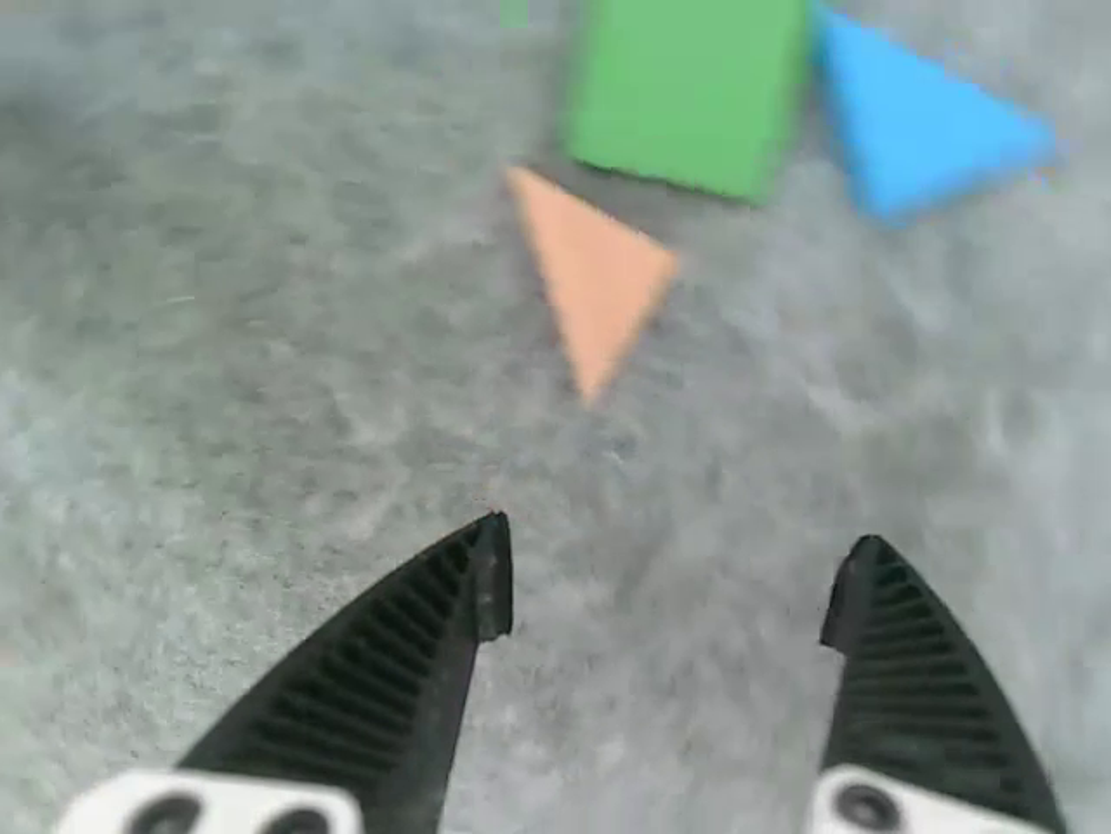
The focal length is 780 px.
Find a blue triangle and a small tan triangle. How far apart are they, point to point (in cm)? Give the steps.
Blue triangle: pixel (912, 119), depth ≈ 13.5 cm
Small tan triangle: pixel (596, 277), depth ≈ 14.9 cm
Gap across the image ≈ 5.9 cm
Depth gap = 14.9 - 13.5 = 1.4 cm
Distance = √(gap across the image² + depth gap²) = √(5.9² + 1.4²) = 6.1 cm
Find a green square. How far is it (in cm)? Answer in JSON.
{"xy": [690, 87], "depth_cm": 13.3}
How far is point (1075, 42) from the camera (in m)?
0.14
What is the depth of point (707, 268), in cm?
15.4
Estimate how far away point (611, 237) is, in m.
0.14
